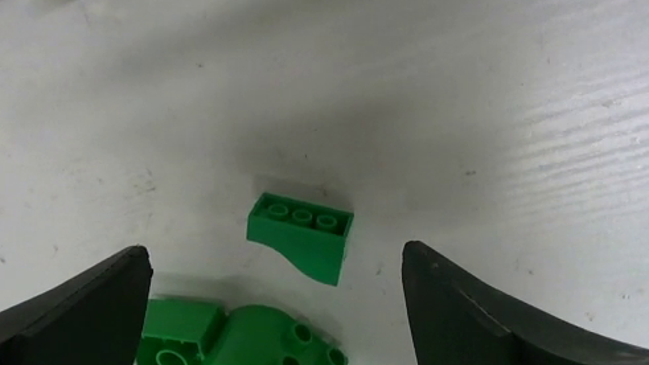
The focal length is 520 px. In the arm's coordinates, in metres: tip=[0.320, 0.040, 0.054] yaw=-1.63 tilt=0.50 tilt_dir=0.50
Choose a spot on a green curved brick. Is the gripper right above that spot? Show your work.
Green curved brick: pixel (307, 233)
Where the gripper would land: (291, 227)
Gap right in the image ~ 0.005 m
Gap up in the image ~ -0.001 m
Image right, in the arm's axes = (cos(yaw), sin(yaw)) = (cos(-1.63), sin(-1.63)) = (-0.059, -0.998)
Image up, in the arm's axes = (-sin(yaw), cos(yaw)) = (0.998, -0.059)
Move = gap right * image right + gap up * image up = 0.005 * (-0.059, -0.998) + (-0.001) * (0.998, -0.059) = (-0.001, -0.005) m
New position = tip + move = (0.320, 0.040) + (-0.001, -0.005) = (0.319, 0.035) m
Length of the move = sqrt((-0.001)**2 + (-0.005)**2) = 0.005 m
Lined up (within 0.02 m)? 0.005 < 0.02, so yes
